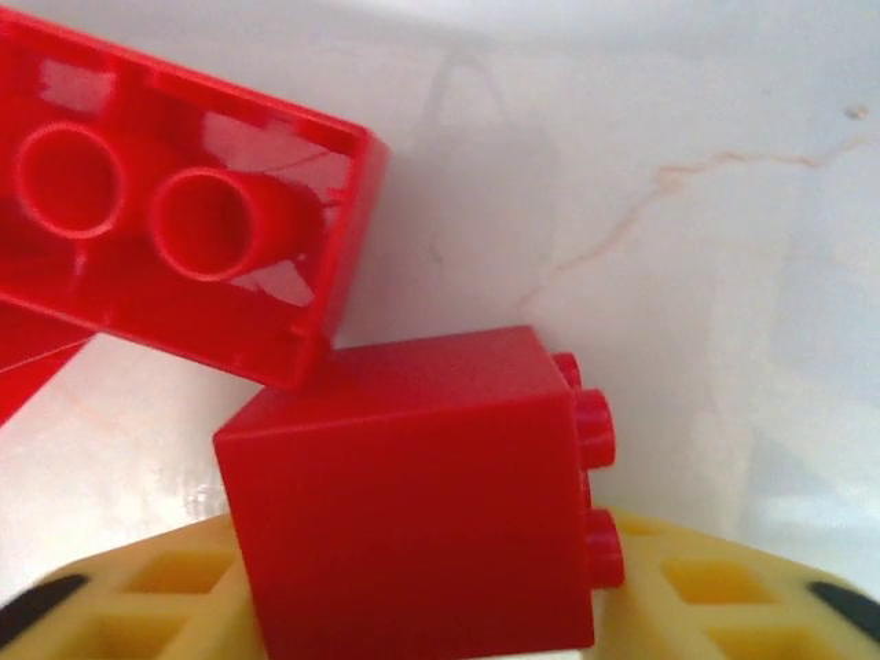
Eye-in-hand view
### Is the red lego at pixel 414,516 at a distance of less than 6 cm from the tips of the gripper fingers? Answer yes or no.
yes

